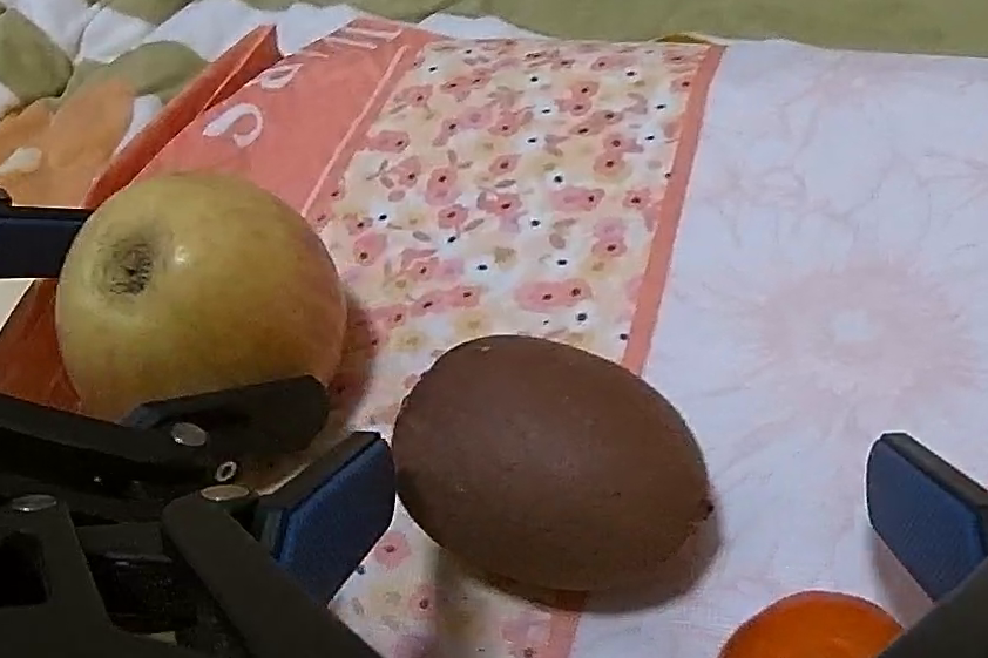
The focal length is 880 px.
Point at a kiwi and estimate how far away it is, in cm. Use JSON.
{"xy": [548, 462], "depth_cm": 15.5}
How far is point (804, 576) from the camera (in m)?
0.16
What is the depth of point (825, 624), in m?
0.13
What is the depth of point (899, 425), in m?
0.18
